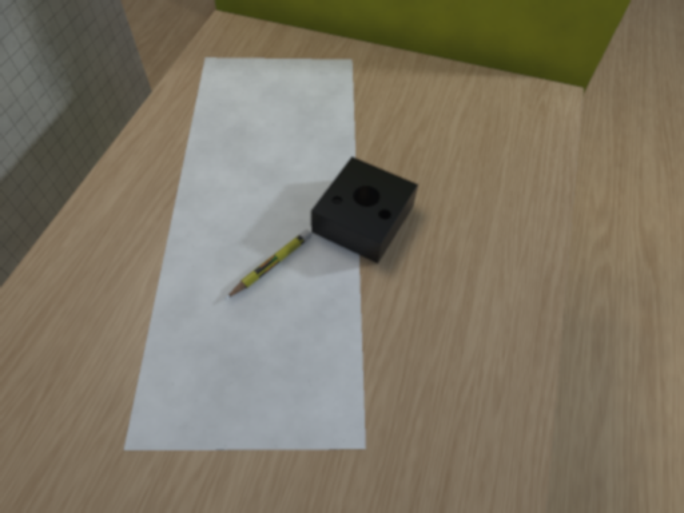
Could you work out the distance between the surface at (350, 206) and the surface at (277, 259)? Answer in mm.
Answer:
114 mm
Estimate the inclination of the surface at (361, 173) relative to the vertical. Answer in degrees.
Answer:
90 degrees
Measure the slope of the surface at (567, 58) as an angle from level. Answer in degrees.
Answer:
90 degrees
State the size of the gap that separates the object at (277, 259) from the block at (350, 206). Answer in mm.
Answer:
6 mm
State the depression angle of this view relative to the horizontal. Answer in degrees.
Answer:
57 degrees
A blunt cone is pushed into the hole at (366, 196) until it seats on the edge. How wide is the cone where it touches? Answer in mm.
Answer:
36 mm
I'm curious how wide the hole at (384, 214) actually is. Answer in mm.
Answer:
17 mm
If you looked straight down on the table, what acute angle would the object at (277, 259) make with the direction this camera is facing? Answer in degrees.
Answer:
42 degrees
